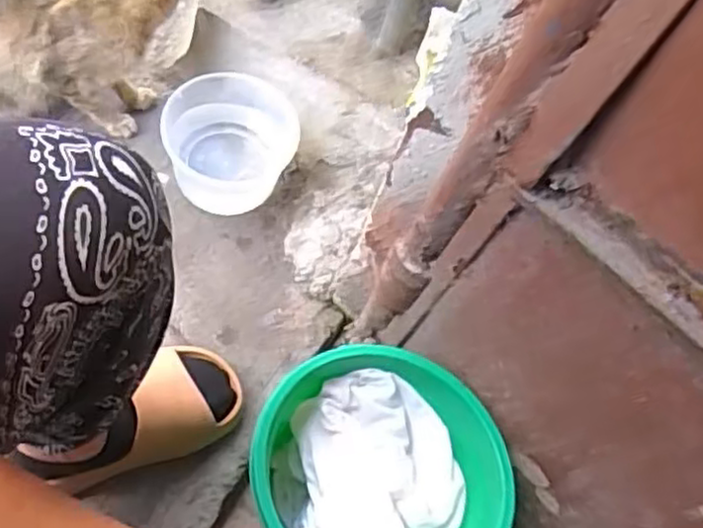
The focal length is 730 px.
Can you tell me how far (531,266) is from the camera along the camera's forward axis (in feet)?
1.615

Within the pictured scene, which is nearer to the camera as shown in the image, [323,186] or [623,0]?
[623,0]

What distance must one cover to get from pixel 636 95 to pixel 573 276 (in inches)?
5.23

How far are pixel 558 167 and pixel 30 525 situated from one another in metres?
0.324

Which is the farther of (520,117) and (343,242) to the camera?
(343,242)

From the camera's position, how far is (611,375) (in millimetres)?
497

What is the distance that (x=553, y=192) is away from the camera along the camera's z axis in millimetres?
437

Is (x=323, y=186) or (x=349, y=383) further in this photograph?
(x=323, y=186)

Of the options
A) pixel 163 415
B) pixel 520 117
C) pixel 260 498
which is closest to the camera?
pixel 520 117

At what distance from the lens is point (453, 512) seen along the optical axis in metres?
0.619

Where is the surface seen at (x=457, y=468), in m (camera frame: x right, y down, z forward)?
(0.083, 0.168, 0.638)

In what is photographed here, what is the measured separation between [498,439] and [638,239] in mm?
239

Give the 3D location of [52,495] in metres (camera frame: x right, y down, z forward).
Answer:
(-0.134, 0.104, 0.313)

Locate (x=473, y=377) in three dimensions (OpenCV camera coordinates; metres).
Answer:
(0.092, 0.088, 0.607)

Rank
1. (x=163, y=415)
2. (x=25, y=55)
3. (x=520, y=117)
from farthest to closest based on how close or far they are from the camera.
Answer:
1. (x=25, y=55)
2. (x=163, y=415)
3. (x=520, y=117)

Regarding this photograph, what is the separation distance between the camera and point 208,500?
2.152ft

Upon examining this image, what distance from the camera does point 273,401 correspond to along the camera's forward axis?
58.4 cm

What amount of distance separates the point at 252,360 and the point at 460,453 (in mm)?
216

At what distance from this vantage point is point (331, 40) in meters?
0.793

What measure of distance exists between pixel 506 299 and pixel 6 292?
350 mm

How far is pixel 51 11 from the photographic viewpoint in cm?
66.6

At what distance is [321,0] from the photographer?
0.817 m

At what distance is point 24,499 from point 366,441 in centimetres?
35.5
